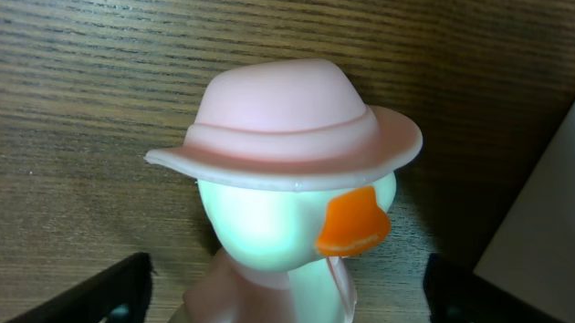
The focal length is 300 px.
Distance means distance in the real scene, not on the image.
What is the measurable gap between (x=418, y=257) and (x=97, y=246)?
0.469ft

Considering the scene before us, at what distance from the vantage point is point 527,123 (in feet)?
0.357

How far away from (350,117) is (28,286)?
0.532ft

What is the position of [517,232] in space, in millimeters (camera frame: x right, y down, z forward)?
(93, 29, 117)

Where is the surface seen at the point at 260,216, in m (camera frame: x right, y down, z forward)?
(-0.006, 0.012, 0.062)

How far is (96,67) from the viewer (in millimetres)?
93

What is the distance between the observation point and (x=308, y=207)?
62 millimetres

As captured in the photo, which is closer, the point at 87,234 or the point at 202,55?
the point at 202,55

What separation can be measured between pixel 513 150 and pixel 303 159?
3.93 inches

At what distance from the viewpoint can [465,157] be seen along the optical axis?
0.374 feet

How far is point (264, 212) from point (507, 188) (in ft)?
0.372

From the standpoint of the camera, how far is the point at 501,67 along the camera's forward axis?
99 millimetres

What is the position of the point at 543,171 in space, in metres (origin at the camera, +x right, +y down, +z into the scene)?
(0.097, 0.004, 0.110)

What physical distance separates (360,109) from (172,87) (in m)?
0.062

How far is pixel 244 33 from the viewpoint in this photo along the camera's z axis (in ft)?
0.298

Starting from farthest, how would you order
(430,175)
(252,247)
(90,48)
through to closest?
(430,175), (90,48), (252,247)

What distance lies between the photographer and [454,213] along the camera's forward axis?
126 mm

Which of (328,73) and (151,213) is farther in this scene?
(151,213)

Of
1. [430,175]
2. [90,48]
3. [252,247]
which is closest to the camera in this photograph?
[252,247]

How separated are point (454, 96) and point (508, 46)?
0.022 m

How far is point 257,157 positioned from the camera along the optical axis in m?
0.061

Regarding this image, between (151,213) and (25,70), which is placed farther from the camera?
(151,213)

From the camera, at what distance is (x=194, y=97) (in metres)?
0.099
